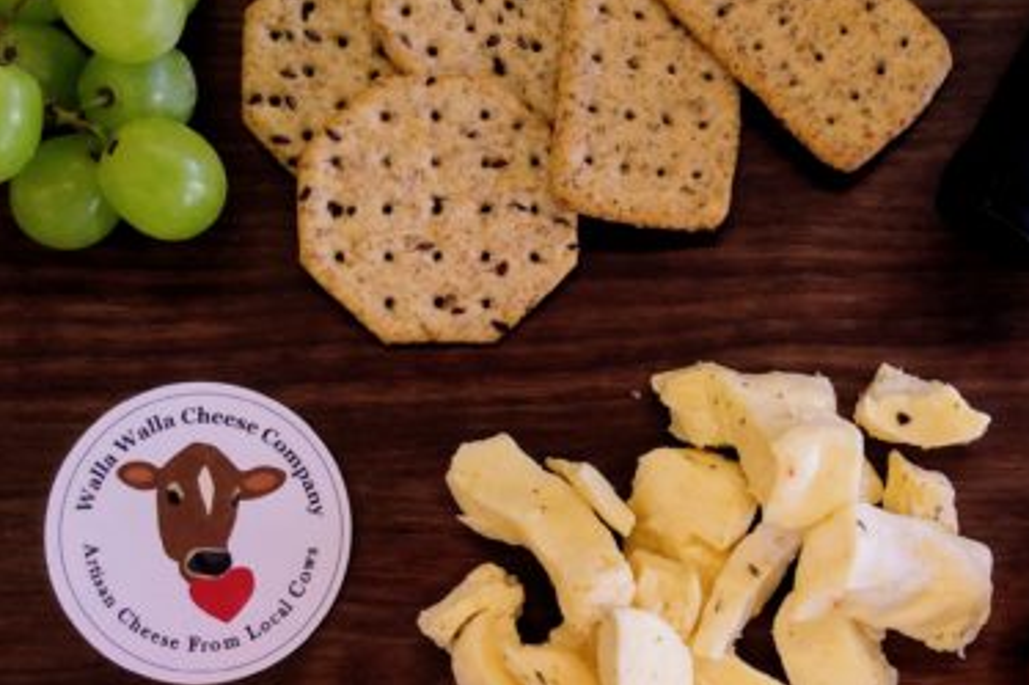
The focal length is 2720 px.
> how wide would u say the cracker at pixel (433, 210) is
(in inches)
2.0
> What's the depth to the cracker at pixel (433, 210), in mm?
514
